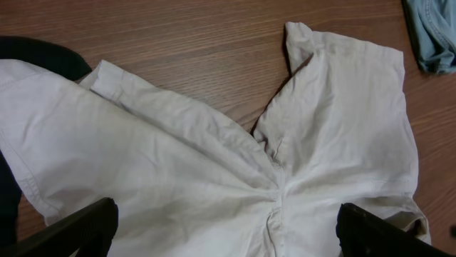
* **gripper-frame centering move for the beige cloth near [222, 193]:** Left 8 mm and down 144 mm.
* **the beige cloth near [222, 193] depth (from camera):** 315 mm.
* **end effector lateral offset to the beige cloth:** Left 8 mm.
